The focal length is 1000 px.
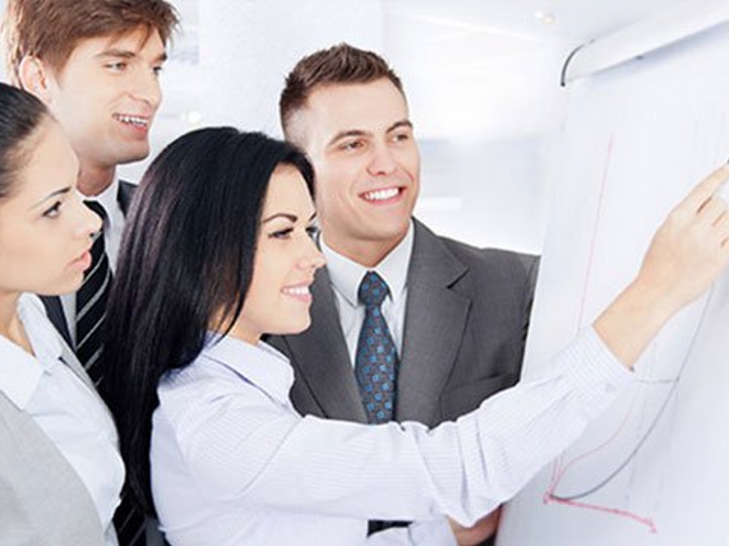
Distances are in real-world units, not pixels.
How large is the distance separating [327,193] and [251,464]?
0.82 metres

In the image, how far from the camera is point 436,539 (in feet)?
5.02

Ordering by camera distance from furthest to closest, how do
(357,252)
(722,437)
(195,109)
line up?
(195,109) → (357,252) → (722,437)

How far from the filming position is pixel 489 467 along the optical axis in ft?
3.76

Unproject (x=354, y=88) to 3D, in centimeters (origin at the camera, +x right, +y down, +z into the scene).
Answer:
(-2, -35, 190)

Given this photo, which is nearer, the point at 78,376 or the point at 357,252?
the point at 78,376

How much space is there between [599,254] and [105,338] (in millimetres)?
724

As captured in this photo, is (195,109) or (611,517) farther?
(195,109)

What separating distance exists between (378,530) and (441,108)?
8.44 feet

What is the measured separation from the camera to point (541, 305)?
1.60 metres

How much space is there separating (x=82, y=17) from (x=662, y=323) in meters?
1.30

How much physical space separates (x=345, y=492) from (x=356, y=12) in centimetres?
204

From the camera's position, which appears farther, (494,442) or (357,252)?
(357,252)

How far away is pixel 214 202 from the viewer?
1.33 meters

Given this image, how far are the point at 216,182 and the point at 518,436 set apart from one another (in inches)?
20.8

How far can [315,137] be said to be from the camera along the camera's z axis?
6.29 ft

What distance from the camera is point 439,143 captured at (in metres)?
4.02

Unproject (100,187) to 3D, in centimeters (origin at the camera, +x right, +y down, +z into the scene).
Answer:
(-50, -16, 190)

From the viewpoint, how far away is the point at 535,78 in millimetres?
3996

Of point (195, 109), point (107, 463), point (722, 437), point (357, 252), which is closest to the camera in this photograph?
point (722, 437)

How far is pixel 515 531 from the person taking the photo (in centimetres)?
151

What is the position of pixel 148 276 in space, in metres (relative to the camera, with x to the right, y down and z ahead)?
(-0.29, 0.01, 1.35)

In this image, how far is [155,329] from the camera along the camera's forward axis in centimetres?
133
